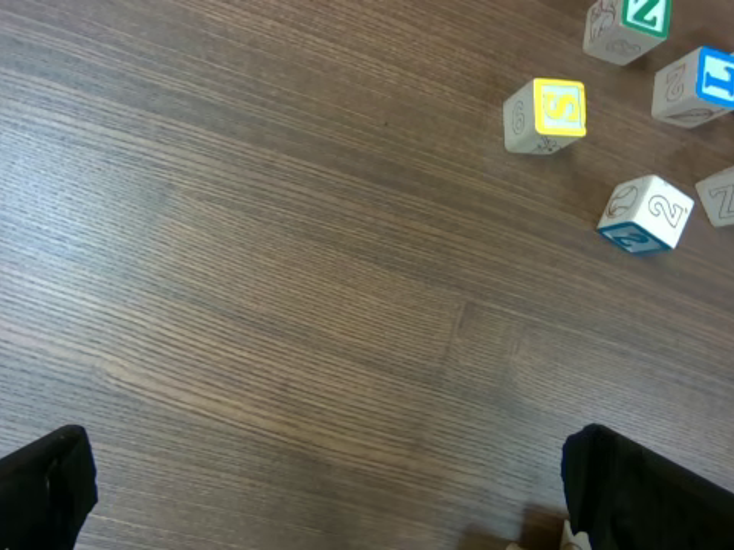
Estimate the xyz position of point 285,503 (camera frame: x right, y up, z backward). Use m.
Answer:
(-0.040, -0.112, -0.240)

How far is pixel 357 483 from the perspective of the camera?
0.249 metres

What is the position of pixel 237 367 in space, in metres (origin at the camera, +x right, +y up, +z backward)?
(-0.064, -0.045, -0.240)

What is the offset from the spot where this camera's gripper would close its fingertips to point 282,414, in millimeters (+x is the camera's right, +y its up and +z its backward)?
(-36, -35, -148)

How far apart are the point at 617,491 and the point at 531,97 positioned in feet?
0.726

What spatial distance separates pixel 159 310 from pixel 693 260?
30.9 cm

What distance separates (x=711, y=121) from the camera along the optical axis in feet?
1.059

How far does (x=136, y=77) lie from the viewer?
0.788 ft

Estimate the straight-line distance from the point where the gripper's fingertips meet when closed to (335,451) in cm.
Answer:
16.2

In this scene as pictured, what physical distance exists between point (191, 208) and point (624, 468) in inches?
8.41

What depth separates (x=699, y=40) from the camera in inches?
12.82

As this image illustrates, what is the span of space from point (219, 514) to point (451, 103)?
0.246 m

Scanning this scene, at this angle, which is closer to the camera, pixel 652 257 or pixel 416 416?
pixel 416 416

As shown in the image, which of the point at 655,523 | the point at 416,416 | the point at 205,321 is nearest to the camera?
the point at 655,523

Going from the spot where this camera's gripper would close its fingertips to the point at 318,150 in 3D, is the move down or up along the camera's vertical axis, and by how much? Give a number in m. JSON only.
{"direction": "up", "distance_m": 0.099}

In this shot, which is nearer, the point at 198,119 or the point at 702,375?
the point at 198,119

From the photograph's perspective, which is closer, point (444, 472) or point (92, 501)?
point (92, 501)

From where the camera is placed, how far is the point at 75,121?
0.231 metres

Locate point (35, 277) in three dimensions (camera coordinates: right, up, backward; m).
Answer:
(-0.154, -0.001, -0.221)

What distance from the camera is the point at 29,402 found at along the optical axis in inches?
8.50

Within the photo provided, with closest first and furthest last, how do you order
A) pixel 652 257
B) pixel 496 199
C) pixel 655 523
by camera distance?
1. pixel 655 523
2. pixel 496 199
3. pixel 652 257

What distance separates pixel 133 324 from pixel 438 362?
0.506 ft

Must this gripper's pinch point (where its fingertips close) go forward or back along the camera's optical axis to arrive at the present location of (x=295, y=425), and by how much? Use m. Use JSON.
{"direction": "forward", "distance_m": 0.149}

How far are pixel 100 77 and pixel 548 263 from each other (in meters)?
0.255

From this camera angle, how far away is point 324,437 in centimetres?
24.7

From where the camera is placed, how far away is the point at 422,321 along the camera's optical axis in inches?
10.43

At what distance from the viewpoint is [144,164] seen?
237 millimetres
